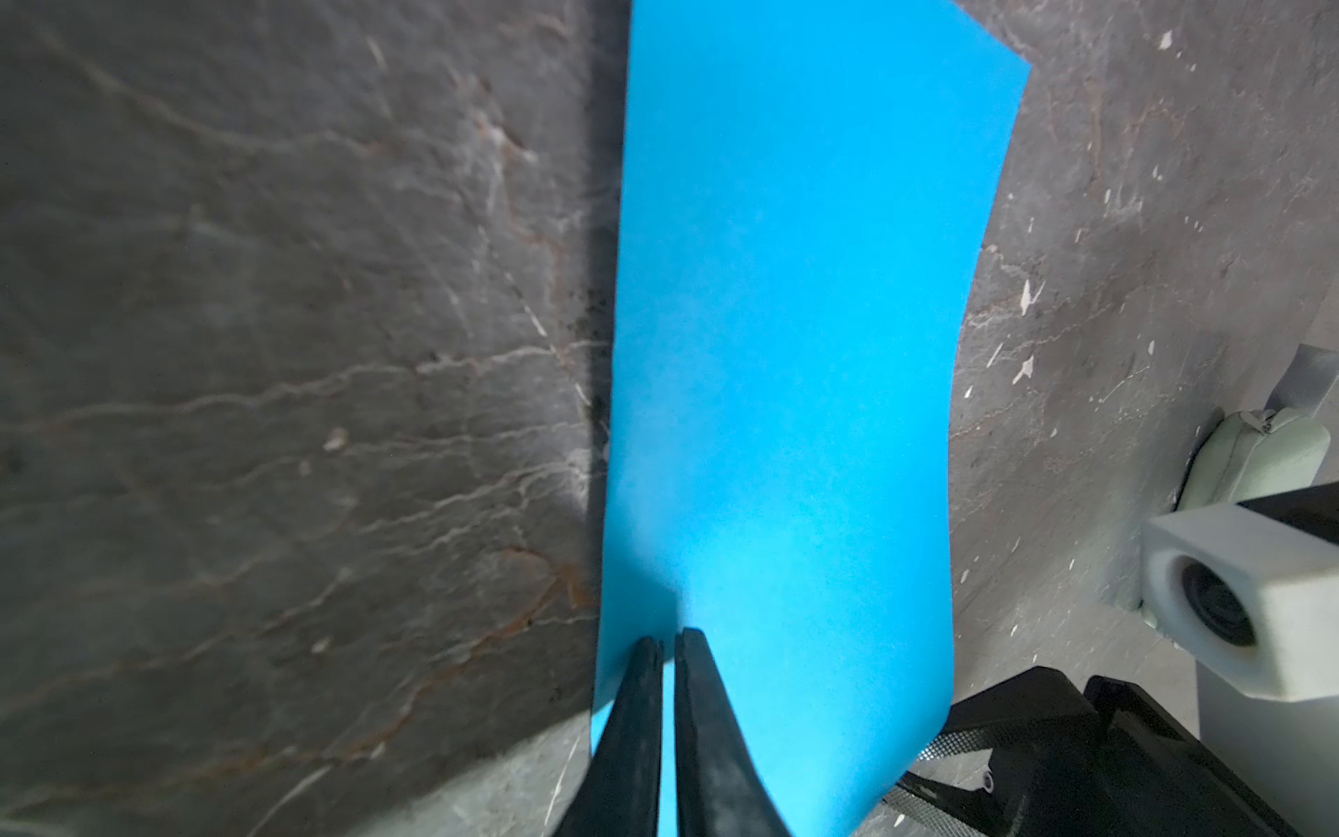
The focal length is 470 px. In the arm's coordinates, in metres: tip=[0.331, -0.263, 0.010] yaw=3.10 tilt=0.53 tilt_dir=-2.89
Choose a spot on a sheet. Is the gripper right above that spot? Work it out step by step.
Sheet: pixel (797, 363)
Where the gripper would land: (660, 662)
Gap right in the image: about 0.031 m
Gap up in the image: about 0.054 m
Image right, in the arm's axes = (cos(yaw), sin(yaw)) = (cos(3.10), sin(3.10)) = (-0.999, 0.042)
Image up, in the arm's axes = (-sin(yaw), cos(yaw)) = (-0.042, -0.999)
Move = gap right * image right + gap up * image up = 0.031 * (-0.999, 0.042) + 0.054 * (-0.042, -0.999) = (-0.033, -0.053) m
Target = tip + move = (0.331, -0.263) + (-0.033, -0.053) = (0.298, -0.316) m
Distance to move = sqrt((-0.033)^2 + (-0.053)^2) = 0.062 m
Lined up (within 0.02 m)? 0.062 >= 0.02, so no
